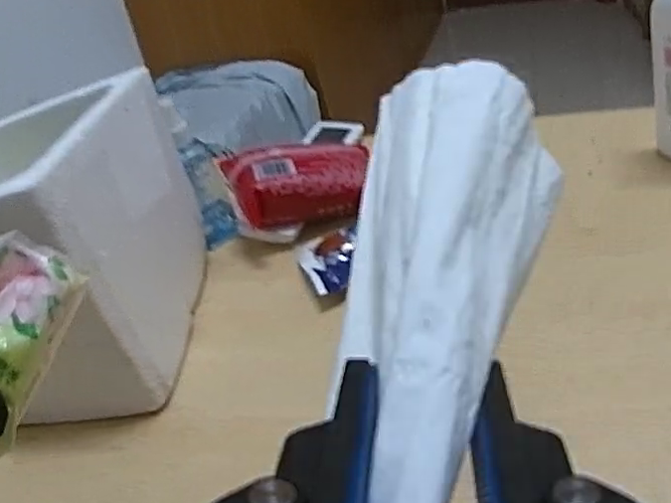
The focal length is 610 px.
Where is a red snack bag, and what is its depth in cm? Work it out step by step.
Location: (278, 184)
Endpoints: (290, 145), (304, 223)
Size in pixels = √((304 - 290)² + (223 - 145)²) = 79 px
Physical size ≈ 6.2 cm
Depth = focal length · physical size / size in pixels = 610 · 6.2 / 79 = 47.9 cm
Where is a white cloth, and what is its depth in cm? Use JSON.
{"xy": [460, 188], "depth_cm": 11.9}
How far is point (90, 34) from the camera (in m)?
1.550
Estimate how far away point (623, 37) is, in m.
3.006
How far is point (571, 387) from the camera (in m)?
0.295
